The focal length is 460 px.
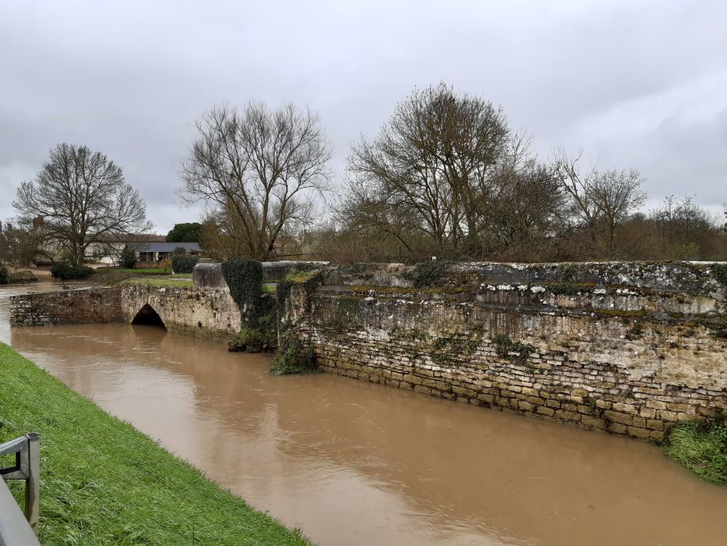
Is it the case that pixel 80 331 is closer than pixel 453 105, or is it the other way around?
pixel 453 105

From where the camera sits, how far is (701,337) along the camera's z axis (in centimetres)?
609

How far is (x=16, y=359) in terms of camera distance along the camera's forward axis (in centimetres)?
746

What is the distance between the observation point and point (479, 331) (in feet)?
26.7

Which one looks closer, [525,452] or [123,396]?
[525,452]

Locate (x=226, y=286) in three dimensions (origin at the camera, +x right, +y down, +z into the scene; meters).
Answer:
(-4.22, 0.42, 14.09)

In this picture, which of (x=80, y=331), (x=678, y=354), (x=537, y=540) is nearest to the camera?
(x=537, y=540)

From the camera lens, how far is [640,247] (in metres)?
14.5

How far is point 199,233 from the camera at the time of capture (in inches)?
1842

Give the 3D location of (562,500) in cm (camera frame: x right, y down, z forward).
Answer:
(232, 265, 535)

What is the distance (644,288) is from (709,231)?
22557 mm

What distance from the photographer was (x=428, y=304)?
349 inches

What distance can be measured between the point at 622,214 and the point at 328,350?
15696 mm

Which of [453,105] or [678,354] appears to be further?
[453,105]

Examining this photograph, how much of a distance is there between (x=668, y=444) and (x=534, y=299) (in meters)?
2.69

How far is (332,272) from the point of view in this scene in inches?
427

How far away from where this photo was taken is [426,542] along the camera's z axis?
4594 mm

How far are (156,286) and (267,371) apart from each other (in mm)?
8666

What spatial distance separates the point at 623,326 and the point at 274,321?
28.8ft

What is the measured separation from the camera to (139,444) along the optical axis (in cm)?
504

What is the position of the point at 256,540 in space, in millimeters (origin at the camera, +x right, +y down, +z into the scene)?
(-823, 2063, 3533)

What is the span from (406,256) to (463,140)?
13.5ft

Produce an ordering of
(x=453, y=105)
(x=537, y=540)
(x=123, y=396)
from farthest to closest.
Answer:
1. (x=453, y=105)
2. (x=123, y=396)
3. (x=537, y=540)
